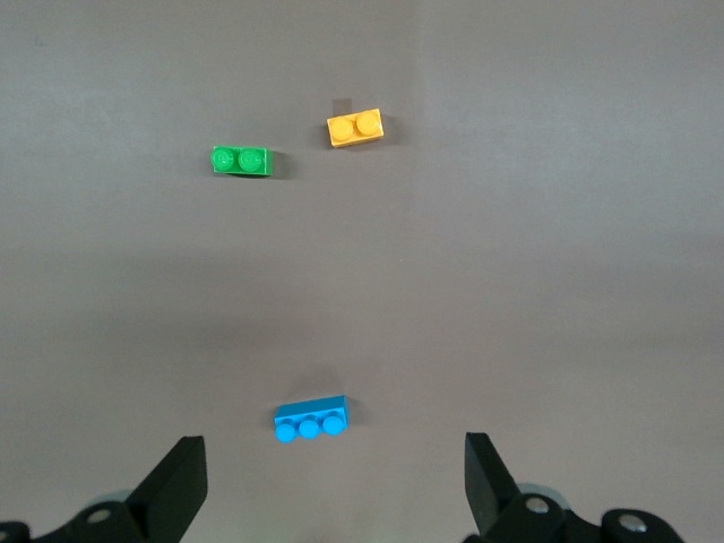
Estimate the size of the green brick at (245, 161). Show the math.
True size: about 7.2 cm
Edge pixels: (210, 160), (273, 162)
Size in pixels = sqrt((273 - 210)^2 + (162 - 160)^2) = 63 px
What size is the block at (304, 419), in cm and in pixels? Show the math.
True size: about 9.8 cm
Edge pixels: (274, 424), (347, 413)
Size in pixels = sqrt((347 - 274)^2 + (424 - 413)^2) = 74 px
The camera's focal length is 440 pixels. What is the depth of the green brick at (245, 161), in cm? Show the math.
Depth = focal length * true size / size in pixels = 440 * 7.2 / 63 = 50.3 cm
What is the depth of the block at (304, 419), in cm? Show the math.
Depth = focal length * true size / size in pixels = 440 * 9.8 / 74 = 58.3 cm
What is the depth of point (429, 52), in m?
0.531
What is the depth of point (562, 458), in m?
0.641
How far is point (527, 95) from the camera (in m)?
0.539
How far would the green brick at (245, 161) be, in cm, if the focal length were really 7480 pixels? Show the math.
Depth = focal length * true size / size in pixels = 7480 * 7.2 / 63 = 854.9 cm
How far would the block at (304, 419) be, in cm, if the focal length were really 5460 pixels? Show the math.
Depth = focal length * true size / size in pixels = 5460 * 9.8 / 74 = 723.1 cm
